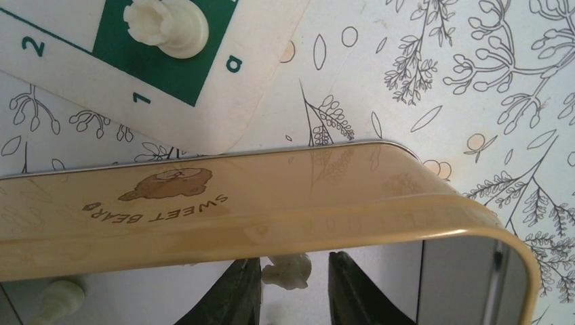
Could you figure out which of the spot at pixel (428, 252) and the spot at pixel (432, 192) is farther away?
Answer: spot at pixel (428, 252)
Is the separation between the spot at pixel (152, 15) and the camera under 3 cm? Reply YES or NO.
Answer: NO
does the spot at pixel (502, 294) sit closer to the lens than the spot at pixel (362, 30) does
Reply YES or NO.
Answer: YES
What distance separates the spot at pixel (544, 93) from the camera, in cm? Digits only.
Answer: 10.7
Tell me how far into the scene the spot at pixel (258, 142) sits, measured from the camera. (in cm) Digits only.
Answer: 11.2
